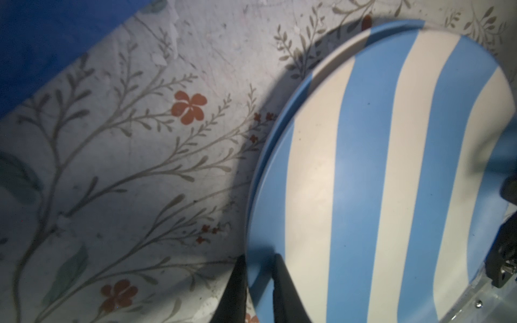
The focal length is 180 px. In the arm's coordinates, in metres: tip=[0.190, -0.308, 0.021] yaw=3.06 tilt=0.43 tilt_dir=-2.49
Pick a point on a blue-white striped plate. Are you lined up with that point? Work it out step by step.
Blue-white striped plate: at (379, 207)
Going straight down, the gripper lands at: (257, 266)
Error right in the image: about 0.078 m
Error up in the image: about 0.021 m
Image right, in the arm's axes = (cos(yaw), sin(yaw)) = (cos(3.06), sin(3.06)) = (-0.997, 0.082)
Image up, in the arm's axes = (-sin(yaw), cos(yaw)) = (-0.082, -0.997)
Move = error right * image right + error up * image up = 0.078 * (-0.997, 0.082) + 0.021 * (-0.082, -0.997) = (-0.079, -0.015) m
New position = tip + move = (0.190, -0.308) + (-0.079, -0.015) = (0.111, -0.323) m
Distance to move = sqrt((-0.079)^2 + (-0.015)^2) = 0.080 m
Lined up (within 0.02 m)? 0.080 >= 0.02, so no
